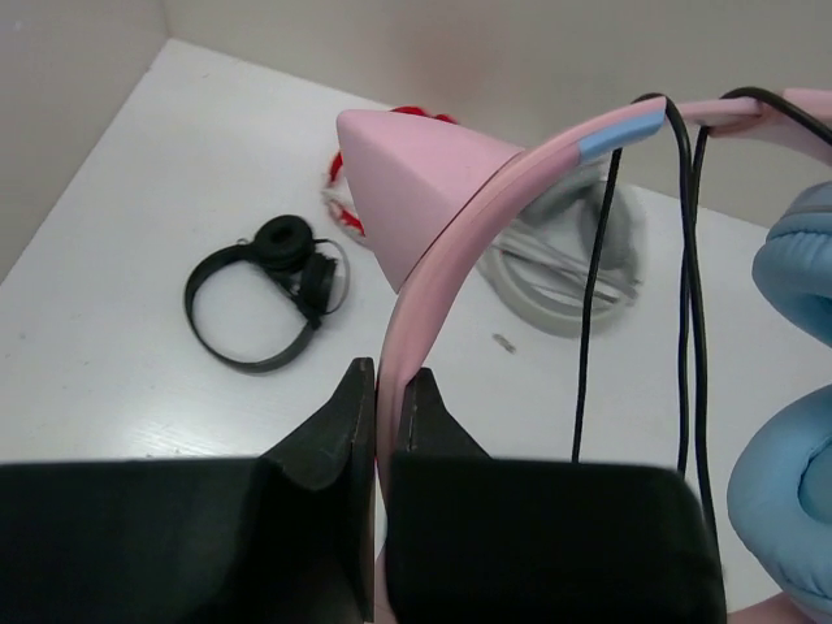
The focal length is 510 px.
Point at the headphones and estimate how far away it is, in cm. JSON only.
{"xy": [281, 250], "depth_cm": 54.6}
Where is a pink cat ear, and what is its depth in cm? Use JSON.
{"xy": [414, 169], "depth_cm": 12.5}
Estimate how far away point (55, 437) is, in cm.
48.0
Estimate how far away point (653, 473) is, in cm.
3.7
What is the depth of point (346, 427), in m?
0.091
